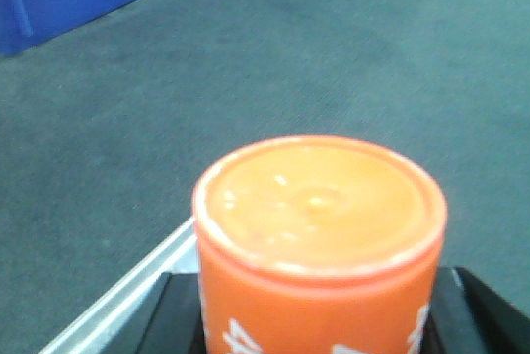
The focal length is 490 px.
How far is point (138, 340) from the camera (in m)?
0.083
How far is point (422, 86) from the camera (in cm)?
42.3
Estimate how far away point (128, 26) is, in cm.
47.7
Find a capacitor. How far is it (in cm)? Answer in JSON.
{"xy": [322, 275], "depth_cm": 6.7}
